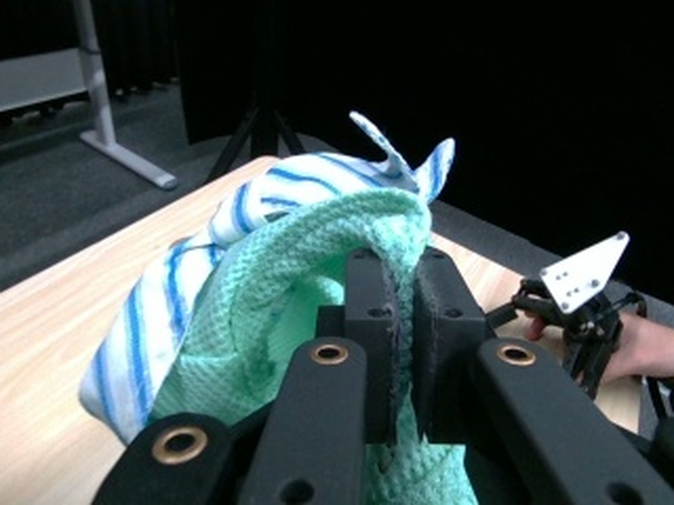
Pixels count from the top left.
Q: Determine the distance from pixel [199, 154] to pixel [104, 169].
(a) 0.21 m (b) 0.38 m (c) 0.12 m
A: b
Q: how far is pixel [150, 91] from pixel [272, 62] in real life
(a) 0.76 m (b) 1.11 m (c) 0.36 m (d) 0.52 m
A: b
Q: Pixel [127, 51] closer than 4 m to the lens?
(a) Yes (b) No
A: a
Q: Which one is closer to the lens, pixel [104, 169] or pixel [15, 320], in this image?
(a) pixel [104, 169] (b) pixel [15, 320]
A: b
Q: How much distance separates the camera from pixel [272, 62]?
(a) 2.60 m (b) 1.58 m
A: b
